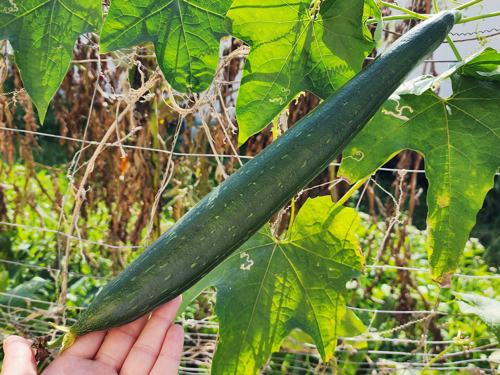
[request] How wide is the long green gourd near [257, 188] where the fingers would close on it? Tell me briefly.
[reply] 4.4 cm
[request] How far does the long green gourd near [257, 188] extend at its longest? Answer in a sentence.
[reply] I'd say 42.0 cm.
